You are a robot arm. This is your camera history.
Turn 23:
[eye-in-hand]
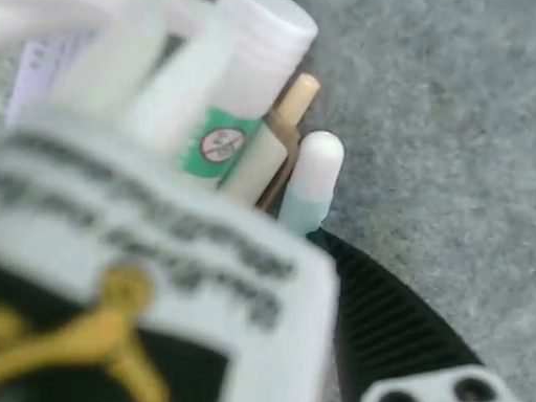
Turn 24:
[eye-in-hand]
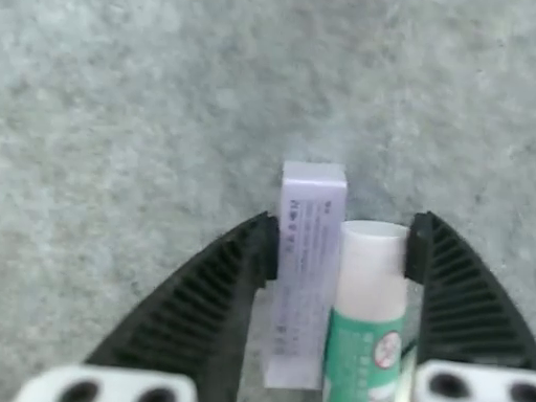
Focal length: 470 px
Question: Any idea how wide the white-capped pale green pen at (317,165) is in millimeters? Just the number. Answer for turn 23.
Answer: 10

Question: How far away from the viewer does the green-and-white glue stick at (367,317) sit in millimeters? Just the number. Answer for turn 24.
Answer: 120

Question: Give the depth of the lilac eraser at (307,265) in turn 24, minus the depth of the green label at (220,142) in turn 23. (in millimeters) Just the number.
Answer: 21

